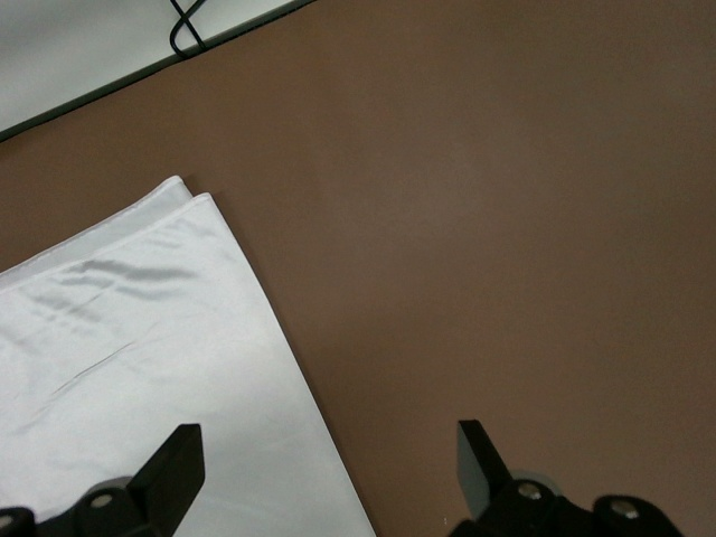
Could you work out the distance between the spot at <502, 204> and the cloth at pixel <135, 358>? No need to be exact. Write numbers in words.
Five hundred thirty-three millimetres.

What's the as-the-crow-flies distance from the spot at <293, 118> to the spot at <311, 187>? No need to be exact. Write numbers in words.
Ninety-six millimetres.

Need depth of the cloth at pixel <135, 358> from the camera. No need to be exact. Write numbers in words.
Five hundred eighty-one millimetres.

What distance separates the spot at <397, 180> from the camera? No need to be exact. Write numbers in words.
Five hundred seventy-three millimetres.

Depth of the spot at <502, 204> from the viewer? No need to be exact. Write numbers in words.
Five hundred sixty-nine millimetres.

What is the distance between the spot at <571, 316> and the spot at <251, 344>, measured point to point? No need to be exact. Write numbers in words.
Four hundred twenty-six millimetres.

